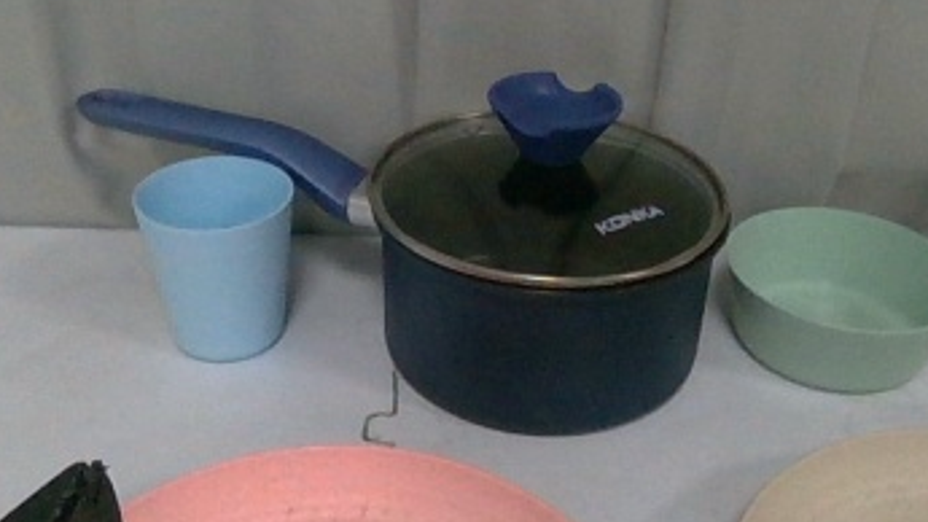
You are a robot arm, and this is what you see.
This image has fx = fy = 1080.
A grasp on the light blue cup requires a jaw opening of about 2.6in.
